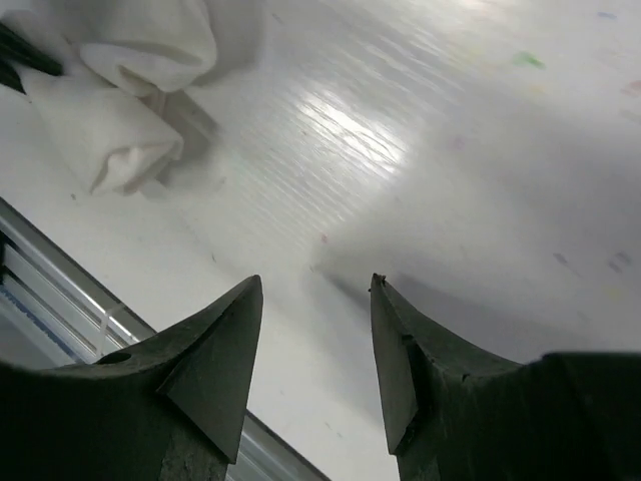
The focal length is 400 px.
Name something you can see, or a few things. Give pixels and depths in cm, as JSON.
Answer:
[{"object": "sock", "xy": [115, 139], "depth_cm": 15.3}]

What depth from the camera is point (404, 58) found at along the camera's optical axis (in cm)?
13.2

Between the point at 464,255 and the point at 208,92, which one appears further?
the point at 208,92

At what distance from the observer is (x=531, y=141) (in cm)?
12.3

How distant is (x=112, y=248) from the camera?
231 mm

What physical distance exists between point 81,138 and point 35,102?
30 mm

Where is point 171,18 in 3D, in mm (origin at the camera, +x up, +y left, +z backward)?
(94, 67, -166)

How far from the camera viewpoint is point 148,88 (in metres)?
0.171

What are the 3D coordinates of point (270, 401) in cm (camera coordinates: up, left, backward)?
(-8.9, 3.2, -21.4)

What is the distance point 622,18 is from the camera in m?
0.105

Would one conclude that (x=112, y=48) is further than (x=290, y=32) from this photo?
Yes

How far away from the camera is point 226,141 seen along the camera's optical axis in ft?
0.569

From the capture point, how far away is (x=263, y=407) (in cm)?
21.8

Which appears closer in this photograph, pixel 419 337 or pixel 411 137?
pixel 419 337

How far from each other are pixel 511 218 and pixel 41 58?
0.652 feet

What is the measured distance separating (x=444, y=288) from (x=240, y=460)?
6.97 inches

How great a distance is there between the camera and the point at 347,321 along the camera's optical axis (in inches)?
6.90
